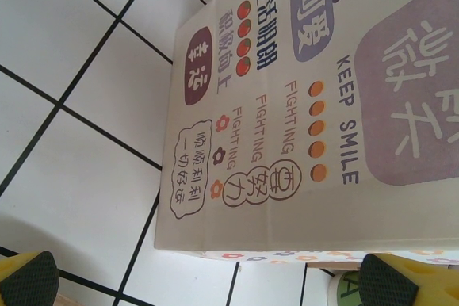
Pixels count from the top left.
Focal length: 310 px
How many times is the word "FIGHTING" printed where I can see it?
Three times

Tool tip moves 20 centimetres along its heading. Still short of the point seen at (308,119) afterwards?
No.

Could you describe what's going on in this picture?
A pale box printed with colorful Chinese characters and English words sits on a white tiled surface with dark grout lines. Yellow and black gripper fingertips show at the two lower corners, and part of a greenish round object peeks out near the bottom right.

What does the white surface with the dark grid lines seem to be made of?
Ceramic tiles

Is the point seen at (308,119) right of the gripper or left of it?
Right.

